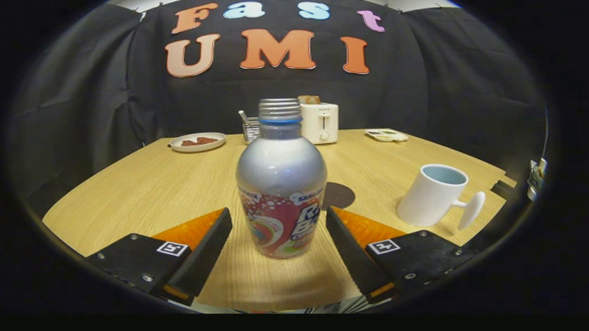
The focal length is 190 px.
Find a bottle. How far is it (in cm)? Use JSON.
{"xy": [281, 166], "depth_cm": 10.1}
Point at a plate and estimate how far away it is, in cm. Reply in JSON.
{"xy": [185, 149], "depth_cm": 47.3}
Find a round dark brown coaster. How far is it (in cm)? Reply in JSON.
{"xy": [340, 195], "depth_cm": 24.4}
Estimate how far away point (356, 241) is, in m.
0.08
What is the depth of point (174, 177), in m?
0.33
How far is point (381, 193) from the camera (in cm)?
23.8
